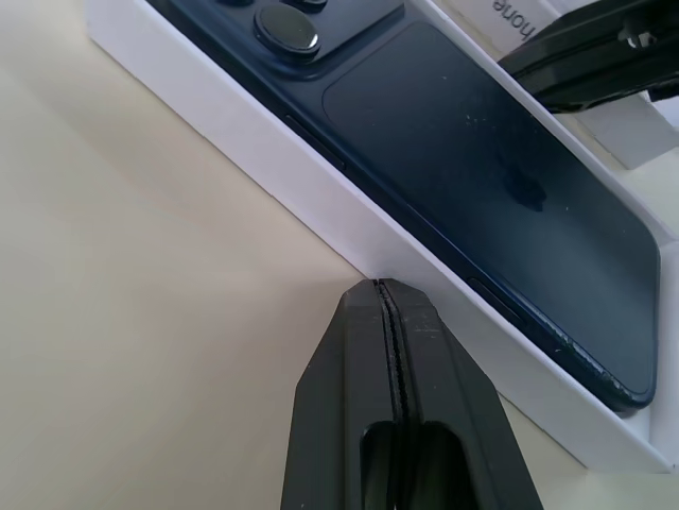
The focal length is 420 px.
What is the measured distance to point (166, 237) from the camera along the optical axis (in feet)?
0.29

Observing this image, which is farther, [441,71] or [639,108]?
[639,108]

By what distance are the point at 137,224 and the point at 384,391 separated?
63mm

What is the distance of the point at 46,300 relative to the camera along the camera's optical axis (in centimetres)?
7.7

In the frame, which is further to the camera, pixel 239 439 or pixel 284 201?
pixel 284 201

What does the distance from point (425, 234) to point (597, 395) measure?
2.12 inches

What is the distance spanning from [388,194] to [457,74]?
0.189 feet

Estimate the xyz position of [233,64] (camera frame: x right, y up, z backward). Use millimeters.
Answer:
(-22, 40, -87)

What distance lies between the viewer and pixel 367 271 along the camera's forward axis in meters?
0.10

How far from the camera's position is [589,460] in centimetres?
10.3

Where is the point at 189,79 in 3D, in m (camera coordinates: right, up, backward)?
(-0.033, 0.039, -0.091)

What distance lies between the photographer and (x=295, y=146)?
0.09m

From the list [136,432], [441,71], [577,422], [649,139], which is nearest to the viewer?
[136,432]

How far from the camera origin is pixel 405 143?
3.76 inches

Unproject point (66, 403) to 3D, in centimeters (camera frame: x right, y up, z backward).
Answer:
(-4.7, -2.5, -7.2)

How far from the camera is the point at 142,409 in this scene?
7.6 centimetres

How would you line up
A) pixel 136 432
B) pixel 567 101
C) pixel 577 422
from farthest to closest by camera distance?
pixel 567 101, pixel 577 422, pixel 136 432

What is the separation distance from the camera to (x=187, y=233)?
0.09 metres

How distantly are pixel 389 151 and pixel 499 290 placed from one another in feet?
0.12

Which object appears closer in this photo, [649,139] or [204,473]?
[204,473]

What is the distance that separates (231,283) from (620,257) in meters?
0.11

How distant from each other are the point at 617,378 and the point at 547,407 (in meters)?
0.02

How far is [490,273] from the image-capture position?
89 millimetres
